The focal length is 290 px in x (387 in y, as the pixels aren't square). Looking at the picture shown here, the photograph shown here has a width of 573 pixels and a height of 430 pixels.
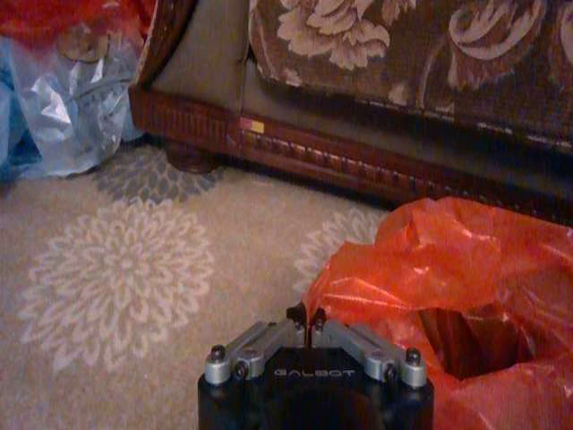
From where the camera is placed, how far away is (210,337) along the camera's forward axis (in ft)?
1.638

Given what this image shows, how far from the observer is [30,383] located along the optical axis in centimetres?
40.8

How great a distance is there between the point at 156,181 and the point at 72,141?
0.598 ft

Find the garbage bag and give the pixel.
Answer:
(448, 278)

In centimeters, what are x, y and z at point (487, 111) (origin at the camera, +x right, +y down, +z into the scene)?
(34.2, -13.9, 50.1)

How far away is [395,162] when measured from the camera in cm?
66.1

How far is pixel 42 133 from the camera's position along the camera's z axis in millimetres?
635

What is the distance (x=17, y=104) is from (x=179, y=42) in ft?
1.171

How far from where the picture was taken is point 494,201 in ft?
2.153

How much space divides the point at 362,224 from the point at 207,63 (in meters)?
0.464

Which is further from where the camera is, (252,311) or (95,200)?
(95,200)

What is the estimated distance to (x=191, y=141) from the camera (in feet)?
2.320

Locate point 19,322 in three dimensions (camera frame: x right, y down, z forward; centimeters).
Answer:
(-42.6, 12.3, 45.8)

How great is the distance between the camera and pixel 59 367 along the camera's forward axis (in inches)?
16.80

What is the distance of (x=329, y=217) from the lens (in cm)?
74.8

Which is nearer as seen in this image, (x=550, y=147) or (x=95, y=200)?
(x=550, y=147)

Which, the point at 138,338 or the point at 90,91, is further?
the point at 90,91

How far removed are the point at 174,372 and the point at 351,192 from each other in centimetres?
56.6
